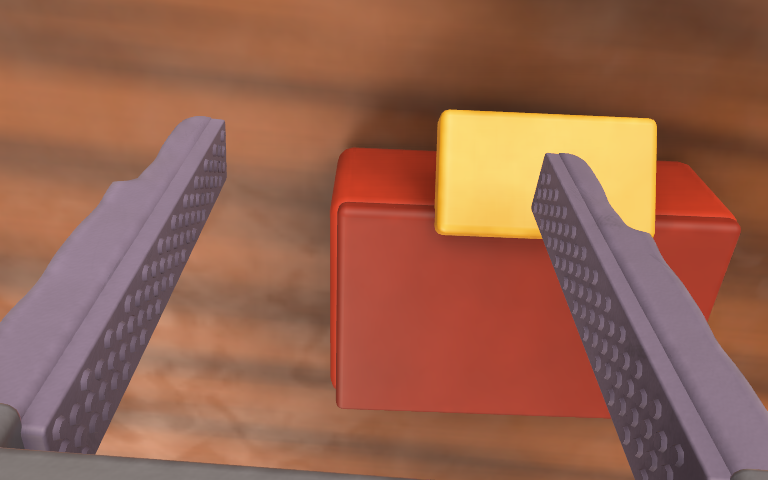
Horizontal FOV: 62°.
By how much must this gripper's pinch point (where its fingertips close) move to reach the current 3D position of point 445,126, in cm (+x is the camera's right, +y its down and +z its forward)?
(2.0, -1.6, 3.6)

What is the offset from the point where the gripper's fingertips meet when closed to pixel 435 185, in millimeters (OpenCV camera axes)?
(17, 2, 45)

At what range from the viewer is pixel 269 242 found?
27.9cm

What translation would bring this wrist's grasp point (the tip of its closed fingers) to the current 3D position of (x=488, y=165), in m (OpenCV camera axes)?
(0.033, -0.004, 0.036)

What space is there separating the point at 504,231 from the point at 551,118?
3.9 cm

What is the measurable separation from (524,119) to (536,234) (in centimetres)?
3.7

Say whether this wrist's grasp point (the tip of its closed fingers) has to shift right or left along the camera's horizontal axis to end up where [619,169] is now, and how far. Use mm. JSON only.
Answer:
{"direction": "right", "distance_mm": 75}

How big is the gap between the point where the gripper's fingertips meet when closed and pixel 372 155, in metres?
0.078

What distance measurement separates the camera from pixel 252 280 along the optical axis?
290mm

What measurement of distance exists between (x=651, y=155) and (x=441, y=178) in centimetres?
6.7

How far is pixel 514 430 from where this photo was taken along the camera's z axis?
0.341m

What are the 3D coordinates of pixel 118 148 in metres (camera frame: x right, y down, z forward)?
(-0.106, -0.036, 0.255)

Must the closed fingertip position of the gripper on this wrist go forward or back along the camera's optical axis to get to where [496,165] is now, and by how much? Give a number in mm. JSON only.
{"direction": "forward", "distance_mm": 36}

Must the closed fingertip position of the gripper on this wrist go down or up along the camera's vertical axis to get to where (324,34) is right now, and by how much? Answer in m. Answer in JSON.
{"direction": "up", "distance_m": 0.054}

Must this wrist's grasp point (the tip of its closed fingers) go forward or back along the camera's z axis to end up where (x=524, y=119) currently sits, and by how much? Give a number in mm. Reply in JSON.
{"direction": "forward", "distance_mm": 36}

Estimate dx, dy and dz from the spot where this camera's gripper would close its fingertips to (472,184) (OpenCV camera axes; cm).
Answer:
(2.8, 0.2, 3.5)

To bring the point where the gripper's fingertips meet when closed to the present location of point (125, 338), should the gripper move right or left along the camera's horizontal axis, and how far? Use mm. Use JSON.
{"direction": "left", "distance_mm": 41}

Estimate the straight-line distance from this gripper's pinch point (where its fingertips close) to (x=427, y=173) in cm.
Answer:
6.8

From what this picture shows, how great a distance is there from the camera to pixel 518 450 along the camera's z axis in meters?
0.349

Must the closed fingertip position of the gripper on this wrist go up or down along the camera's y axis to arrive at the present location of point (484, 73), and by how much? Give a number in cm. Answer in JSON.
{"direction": "up", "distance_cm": 4.2}
